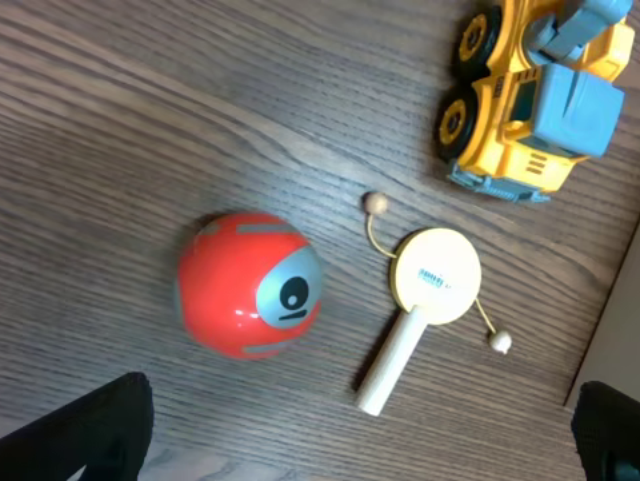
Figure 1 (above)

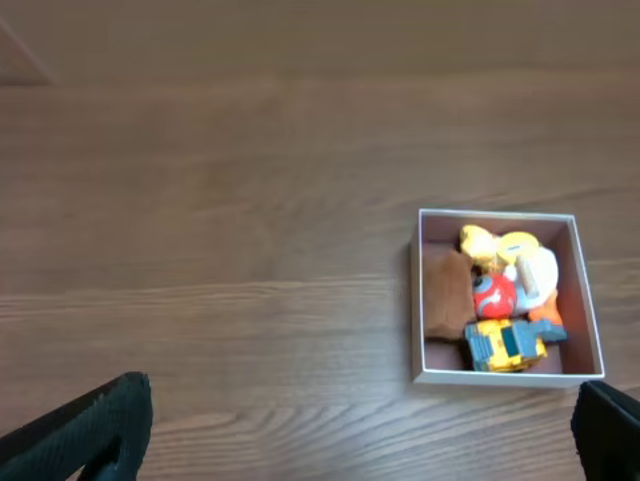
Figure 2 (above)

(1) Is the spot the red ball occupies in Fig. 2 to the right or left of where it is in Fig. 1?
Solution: right
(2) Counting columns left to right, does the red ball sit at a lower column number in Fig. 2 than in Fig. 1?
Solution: no
